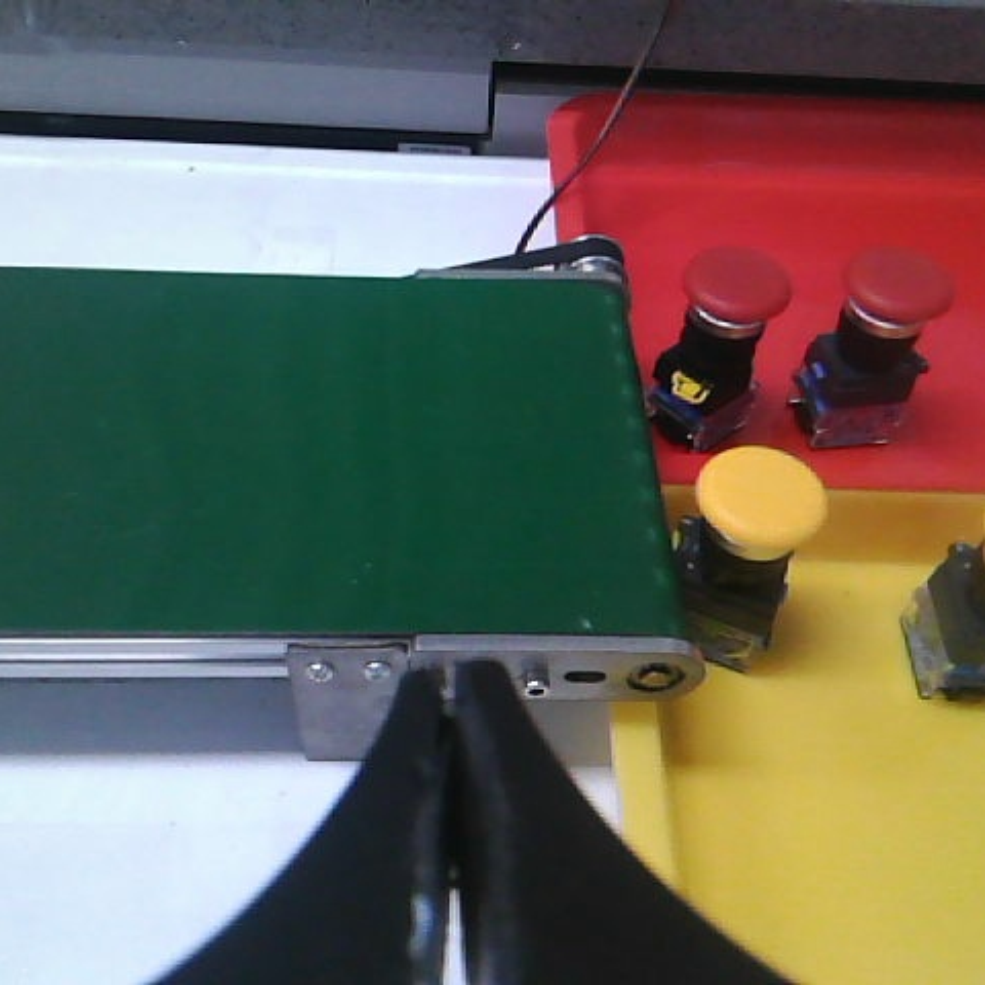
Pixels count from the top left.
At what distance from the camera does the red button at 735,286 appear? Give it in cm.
35.5

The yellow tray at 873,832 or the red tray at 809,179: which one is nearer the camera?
yellow tray

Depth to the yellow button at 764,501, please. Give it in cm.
29.5

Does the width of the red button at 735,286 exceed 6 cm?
no

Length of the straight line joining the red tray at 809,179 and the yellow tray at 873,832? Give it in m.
0.344

